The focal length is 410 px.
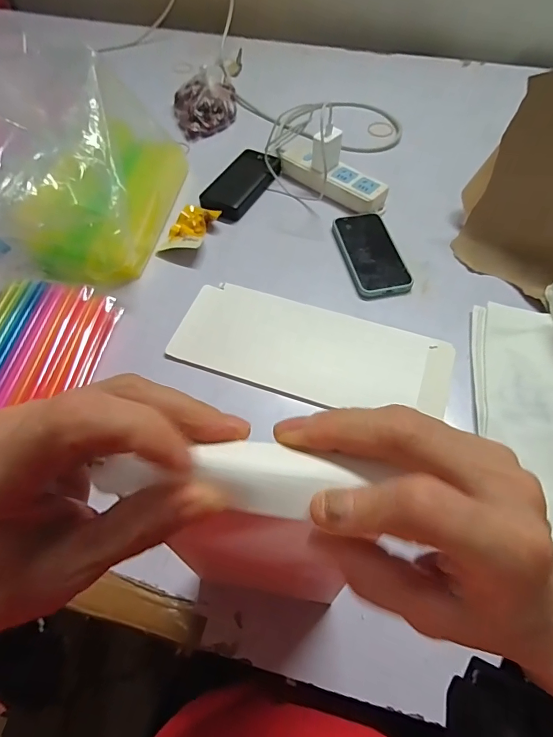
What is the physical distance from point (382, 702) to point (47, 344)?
48.2 cm

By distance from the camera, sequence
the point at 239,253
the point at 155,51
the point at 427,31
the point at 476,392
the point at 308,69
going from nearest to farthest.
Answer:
the point at 476,392, the point at 239,253, the point at 308,69, the point at 155,51, the point at 427,31

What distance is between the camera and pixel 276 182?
0.708m

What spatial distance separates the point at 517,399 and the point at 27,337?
56.6cm

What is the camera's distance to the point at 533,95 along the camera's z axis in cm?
50.4

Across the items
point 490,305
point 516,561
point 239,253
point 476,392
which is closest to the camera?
point 516,561

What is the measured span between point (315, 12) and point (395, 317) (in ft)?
3.808

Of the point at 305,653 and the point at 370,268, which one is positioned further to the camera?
the point at 370,268

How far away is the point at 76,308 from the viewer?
505 millimetres

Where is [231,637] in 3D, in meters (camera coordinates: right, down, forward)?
(-0.039, 0.235, 0.363)

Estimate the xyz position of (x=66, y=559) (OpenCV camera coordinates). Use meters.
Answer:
(-0.071, 0.064, 0.140)

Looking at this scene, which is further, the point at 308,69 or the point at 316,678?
the point at 308,69

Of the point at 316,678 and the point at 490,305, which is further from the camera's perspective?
the point at 490,305

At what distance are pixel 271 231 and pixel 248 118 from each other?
0.332 m

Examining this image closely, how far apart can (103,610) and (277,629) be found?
154 millimetres

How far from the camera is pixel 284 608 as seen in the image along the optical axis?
0.375m

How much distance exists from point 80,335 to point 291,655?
16.07 inches

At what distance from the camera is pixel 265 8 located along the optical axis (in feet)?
3.928

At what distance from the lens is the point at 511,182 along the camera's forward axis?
0.559 metres

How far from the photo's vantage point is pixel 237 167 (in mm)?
704

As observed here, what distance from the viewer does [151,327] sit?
55.1cm

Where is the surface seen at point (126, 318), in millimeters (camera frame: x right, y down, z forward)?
(-199, -67, 552)

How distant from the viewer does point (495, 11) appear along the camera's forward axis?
42.39 inches
